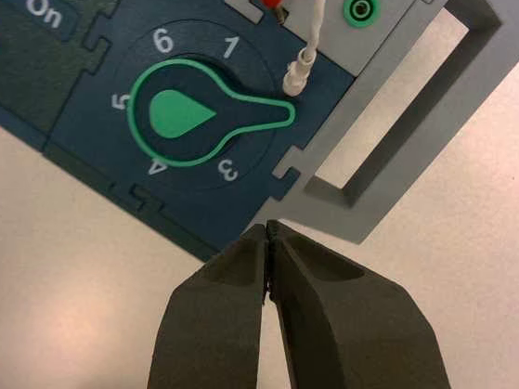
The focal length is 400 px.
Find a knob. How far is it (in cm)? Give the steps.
Location: (188, 114)
Edge pixels: (182, 166), (225, 77)
Size in pixels = √((225 − 182)² + (166 − 77)²) = 99 px
Real size ≈ 3.8 cm
Depth = focal length × real size / size in pixels = 400 × 3.8 / 99 = 15.4 cm
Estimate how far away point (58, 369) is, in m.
0.332
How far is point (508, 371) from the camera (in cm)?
28.2
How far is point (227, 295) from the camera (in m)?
0.081
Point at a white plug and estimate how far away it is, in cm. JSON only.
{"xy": [298, 73], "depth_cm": 14.4}
